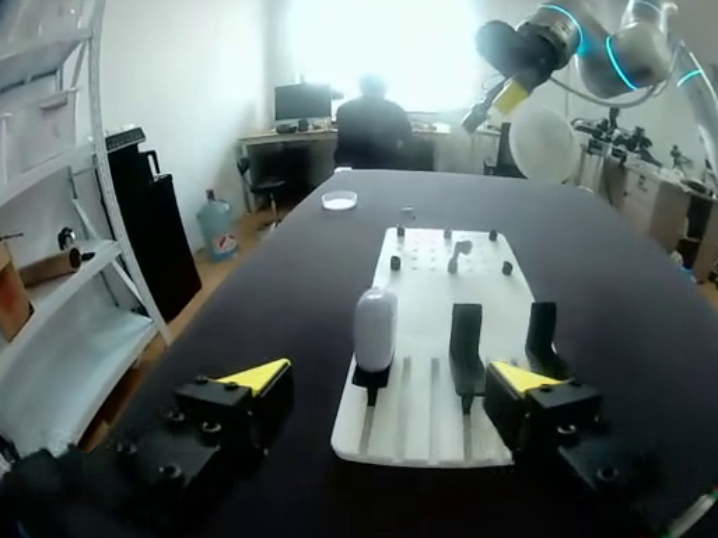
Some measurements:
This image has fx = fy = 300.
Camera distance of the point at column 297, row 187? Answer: 2.816 m
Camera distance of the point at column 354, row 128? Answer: 1.598 m
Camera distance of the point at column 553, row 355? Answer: 0.167 m
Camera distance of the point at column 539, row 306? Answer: 0.179 m
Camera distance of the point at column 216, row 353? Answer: 0.221 m
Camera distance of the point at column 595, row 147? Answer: 1.570 m
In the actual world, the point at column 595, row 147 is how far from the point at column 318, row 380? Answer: 2.490 m
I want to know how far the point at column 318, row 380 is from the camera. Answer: 0.198 m
